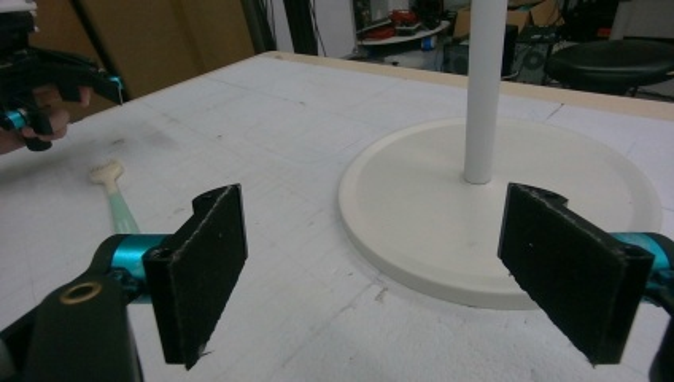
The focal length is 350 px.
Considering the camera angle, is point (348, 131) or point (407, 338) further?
point (348, 131)

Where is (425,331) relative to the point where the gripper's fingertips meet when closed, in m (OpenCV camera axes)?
(0.036, 0.065, 0.062)

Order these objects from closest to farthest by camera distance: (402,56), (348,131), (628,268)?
(628,268), (348,131), (402,56)

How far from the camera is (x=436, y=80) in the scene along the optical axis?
45.6 cm

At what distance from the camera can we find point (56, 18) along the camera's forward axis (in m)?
1.295

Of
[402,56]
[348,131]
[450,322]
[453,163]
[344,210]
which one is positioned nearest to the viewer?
[450,322]

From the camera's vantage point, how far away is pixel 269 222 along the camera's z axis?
0.879 ft

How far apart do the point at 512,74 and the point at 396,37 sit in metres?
1.130

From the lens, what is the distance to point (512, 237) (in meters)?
0.095

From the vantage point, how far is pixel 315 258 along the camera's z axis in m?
0.228

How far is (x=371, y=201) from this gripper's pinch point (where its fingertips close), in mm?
139

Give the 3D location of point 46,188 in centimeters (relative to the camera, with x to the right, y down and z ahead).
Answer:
(-32.4, -0.2, 38.4)

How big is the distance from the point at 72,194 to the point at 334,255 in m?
0.310

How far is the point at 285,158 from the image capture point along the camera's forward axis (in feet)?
1.142

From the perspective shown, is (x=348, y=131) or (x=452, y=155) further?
(x=348, y=131)

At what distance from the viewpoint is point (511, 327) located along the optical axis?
16.9cm

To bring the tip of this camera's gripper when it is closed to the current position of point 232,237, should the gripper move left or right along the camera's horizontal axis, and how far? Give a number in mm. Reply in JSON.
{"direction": "left", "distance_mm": 37}

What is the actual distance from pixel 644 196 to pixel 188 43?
1.699 metres

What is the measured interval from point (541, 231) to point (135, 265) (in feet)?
0.302

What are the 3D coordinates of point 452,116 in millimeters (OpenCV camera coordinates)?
(121, -77, 361)

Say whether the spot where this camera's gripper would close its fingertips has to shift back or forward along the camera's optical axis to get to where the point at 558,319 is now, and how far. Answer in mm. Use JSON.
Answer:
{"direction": "back", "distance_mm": 35}

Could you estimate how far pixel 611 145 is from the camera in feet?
0.902

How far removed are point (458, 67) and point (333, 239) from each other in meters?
1.690

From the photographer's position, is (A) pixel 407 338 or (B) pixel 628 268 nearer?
(B) pixel 628 268

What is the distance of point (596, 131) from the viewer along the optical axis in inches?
11.61

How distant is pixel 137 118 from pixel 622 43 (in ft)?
4.177

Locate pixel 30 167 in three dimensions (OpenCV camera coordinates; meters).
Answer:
(-0.393, -0.029, 0.441)
